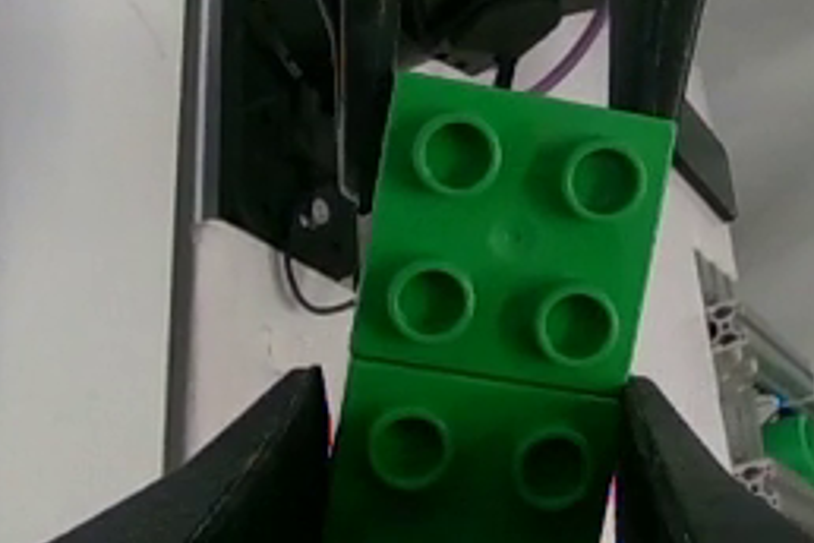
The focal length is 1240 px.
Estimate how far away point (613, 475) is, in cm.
13.8
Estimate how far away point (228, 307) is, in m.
0.423
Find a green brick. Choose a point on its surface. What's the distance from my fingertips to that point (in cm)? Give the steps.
Where the fingertips would meet: pixel (470, 398), depth ≈ 14.9 cm
Green brick: pixel (471, 481), depth ≈ 13.7 cm
Forward = object depth - fingertip depth = 13.7 - 14.9 = -1.2 cm
Right of the fingertips ≈ 0.1 cm
Down from the fingertips ≈ 0.8 cm
Distance = sqrt(forward^2 + right^2 + down^2) = sqrt((-1.2)^2 + 0.1^2 + 0.8^2) = 1.4 cm
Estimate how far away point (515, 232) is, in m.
0.135
